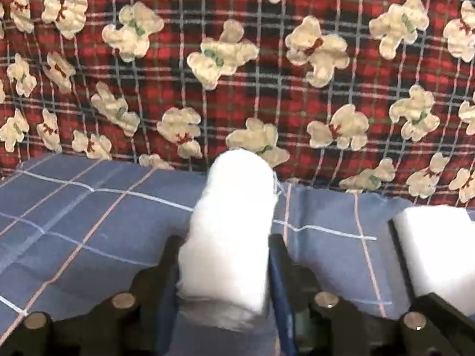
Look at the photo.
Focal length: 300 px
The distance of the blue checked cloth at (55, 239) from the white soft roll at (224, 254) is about 21.7 cm.
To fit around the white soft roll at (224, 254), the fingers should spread 3.0 cm.
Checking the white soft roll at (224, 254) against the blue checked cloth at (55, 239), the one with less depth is the white soft roll.
